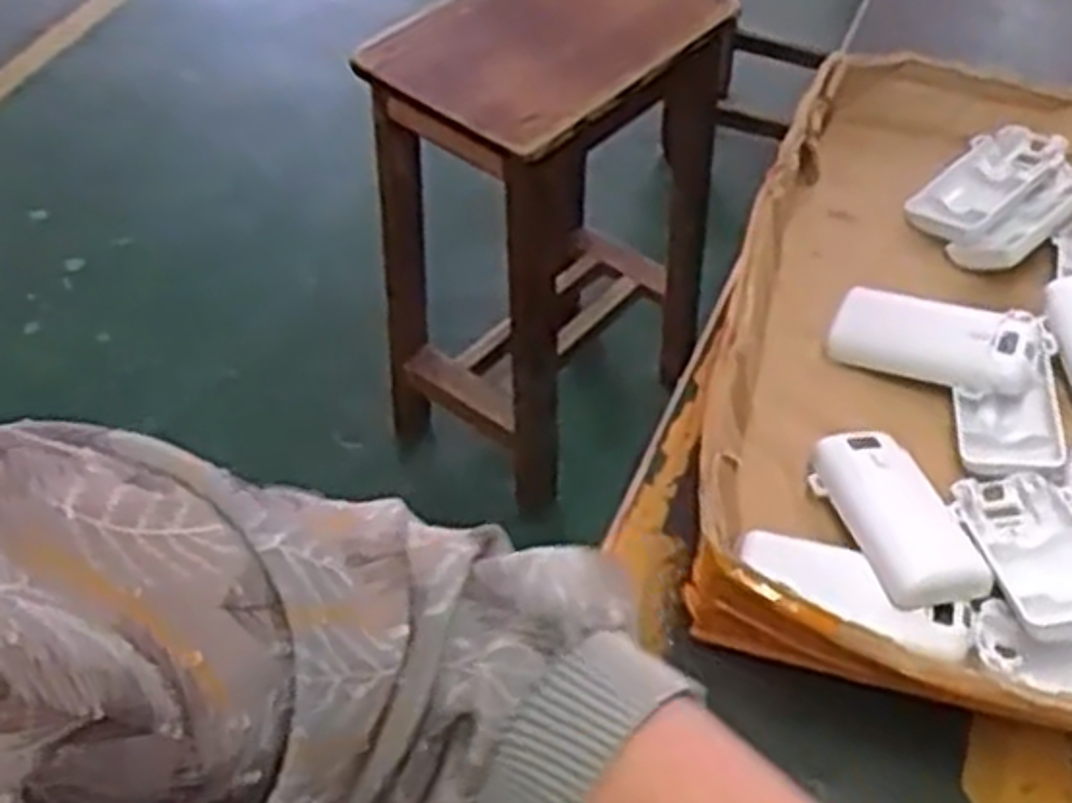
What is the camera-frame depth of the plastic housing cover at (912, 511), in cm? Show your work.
Edges: (836, 433), (955, 603)
Real size across the view: about 8.5 cm
Apparent size = sqrt((955 - 836)^2 + (603 - 433)^2) = 208 px
Focal length: about 1310 px
Depth = focal length * real size / apparent size = 1310 * 8.5 / 208 = 53.5 cm
